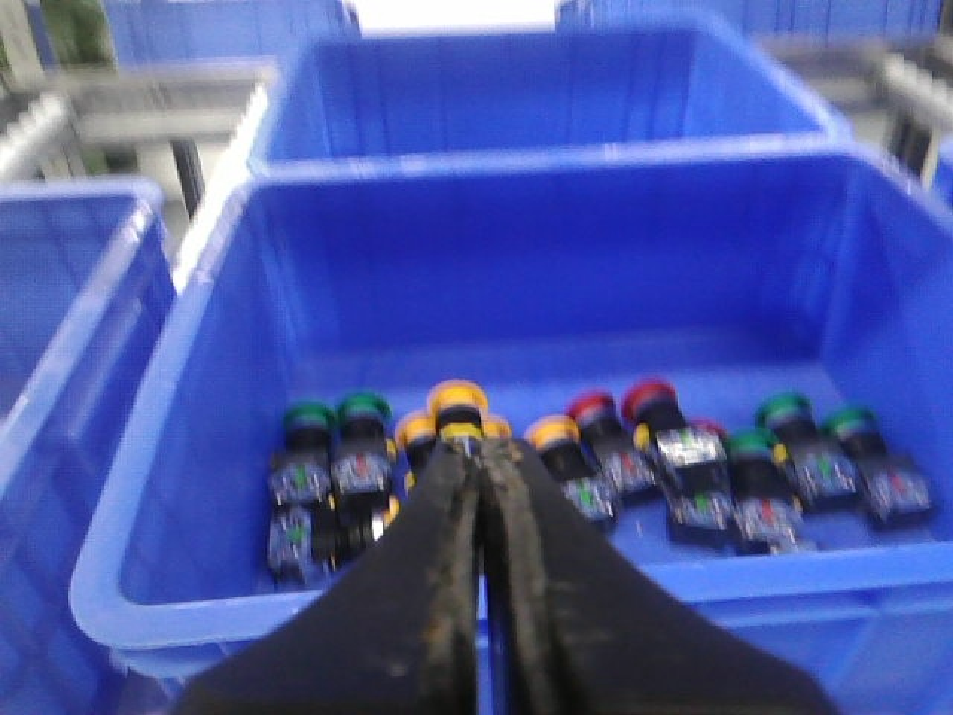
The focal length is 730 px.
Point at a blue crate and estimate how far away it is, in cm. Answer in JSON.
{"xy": [676, 78], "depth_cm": 78.3}
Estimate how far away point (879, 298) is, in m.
0.479
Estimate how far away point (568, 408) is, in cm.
49.5
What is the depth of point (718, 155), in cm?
49.3
